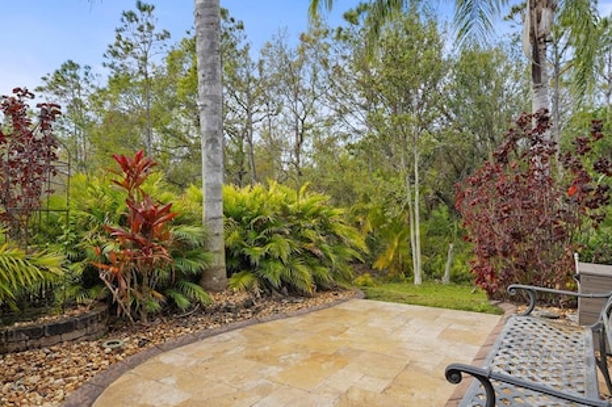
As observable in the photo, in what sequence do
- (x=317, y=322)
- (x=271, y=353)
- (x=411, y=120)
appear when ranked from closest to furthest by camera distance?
(x=271, y=353), (x=317, y=322), (x=411, y=120)

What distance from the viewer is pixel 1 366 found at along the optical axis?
9.39 ft

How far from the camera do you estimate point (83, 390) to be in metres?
2.53

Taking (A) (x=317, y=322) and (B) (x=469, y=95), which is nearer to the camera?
(A) (x=317, y=322)

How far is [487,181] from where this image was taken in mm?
4858

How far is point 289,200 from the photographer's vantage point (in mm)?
5719

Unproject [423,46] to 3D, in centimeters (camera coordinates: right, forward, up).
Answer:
(261, 878, 344)

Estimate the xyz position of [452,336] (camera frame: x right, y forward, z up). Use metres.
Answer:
(1.31, 3.47, -1.19)

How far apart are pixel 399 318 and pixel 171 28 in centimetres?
1266

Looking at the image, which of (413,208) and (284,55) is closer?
(413,208)

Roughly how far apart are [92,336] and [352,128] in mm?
8770

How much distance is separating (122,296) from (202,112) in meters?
2.21

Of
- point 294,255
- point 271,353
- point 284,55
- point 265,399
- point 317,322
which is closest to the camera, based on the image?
point 265,399

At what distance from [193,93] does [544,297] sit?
37.0ft

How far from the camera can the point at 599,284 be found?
2.91 m

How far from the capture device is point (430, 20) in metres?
8.86

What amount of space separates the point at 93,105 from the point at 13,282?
523 inches

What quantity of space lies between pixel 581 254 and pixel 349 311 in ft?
10.3

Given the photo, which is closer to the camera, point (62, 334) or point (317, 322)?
point (62, 334)

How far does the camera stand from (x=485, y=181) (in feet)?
15.9

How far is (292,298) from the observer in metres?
5.00

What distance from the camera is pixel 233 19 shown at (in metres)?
12.5

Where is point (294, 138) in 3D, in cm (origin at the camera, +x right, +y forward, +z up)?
(-32, 1318, 210)
